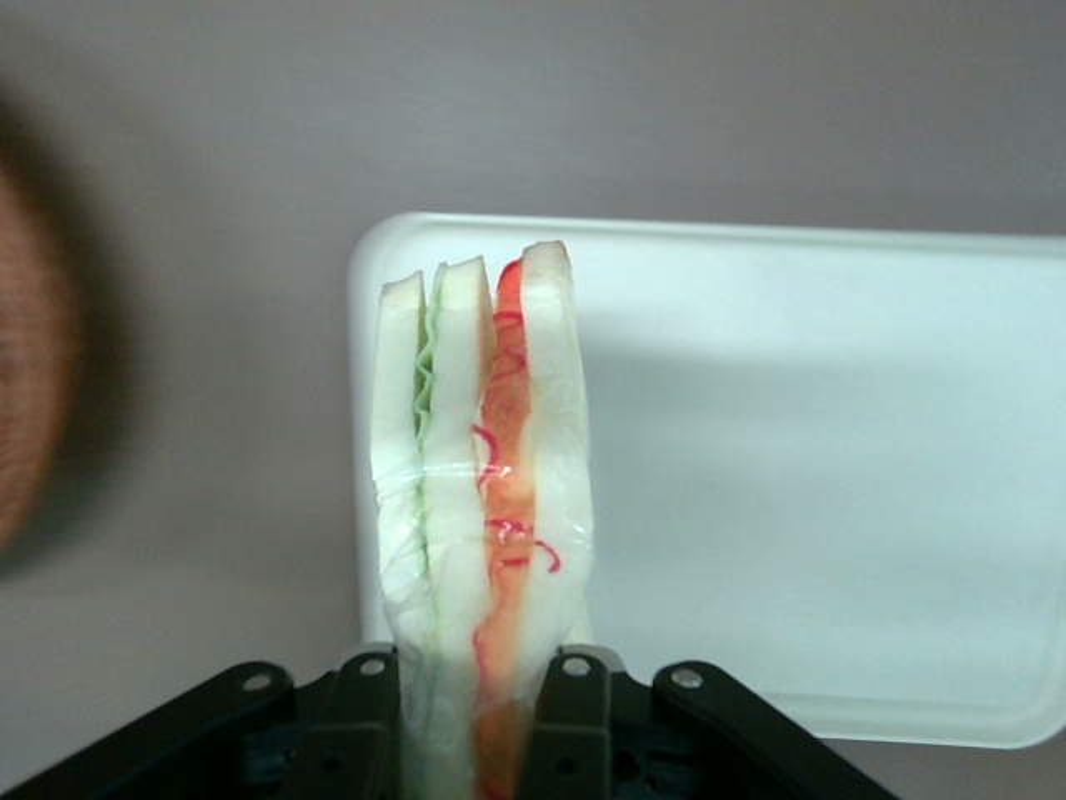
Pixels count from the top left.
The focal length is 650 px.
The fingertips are 16.7 cm off the table.
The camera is 31.2 cm above the table.
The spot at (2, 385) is 4.2 cm above the table.
